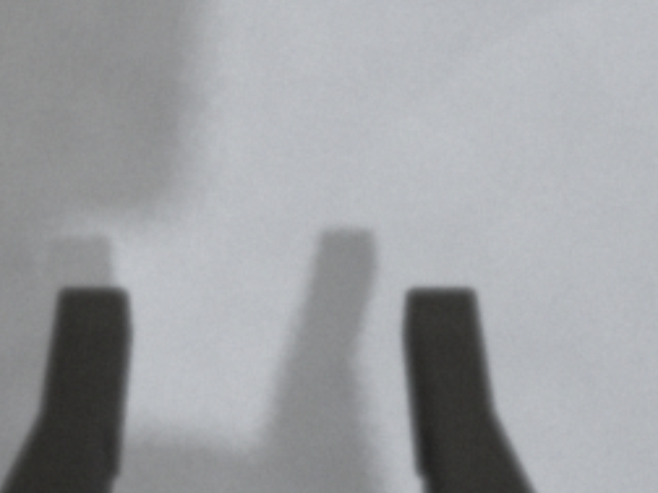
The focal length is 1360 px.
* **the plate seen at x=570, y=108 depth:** 0.152 meters
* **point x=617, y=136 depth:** 0.153 meters
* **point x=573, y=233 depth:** 0.157 meters
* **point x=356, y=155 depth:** 0.155 meters
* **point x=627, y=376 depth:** 0.162 meters
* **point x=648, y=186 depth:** 0.154 meters
